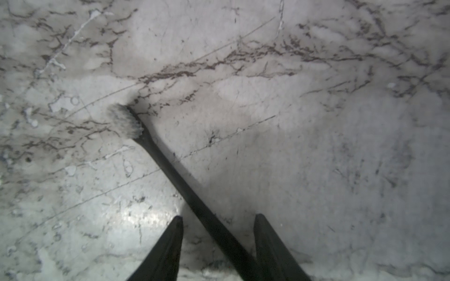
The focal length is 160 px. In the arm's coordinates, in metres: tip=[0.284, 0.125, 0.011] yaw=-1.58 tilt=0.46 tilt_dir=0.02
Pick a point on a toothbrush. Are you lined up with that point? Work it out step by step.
Toothbrush: pixel (170, 168)
Where the gripper would land: (220, 226)
Error right in the picture ≈ -0.030 m
Error up in the picture ≈ 0.033 m
Picture right, in the arm's axes = (cos(yaw), sin(yaw)) = (cos(-1.58), sin(-1.58)) = (-0.009, -1.000)
Picture up, in the arm's axes = (-sin(yaw), cos(yaw)) = (1.000, -0.009)
Move = error right * picture right + error up * picture up = -0.030 * (-0.009, -1.000) + 0.033 * (1.000, -0.009) = (0.033, 0.030) m
Goal = tip + move = (0.284, 0.125) + (0.033, 0.030) = (0.317, 0.155) m
Distance to move = sqrt(0.033^2 + 0.030^2) = 0.045 m
Lined up (within 0.02 m)? 0.045 >= 0.02, so no
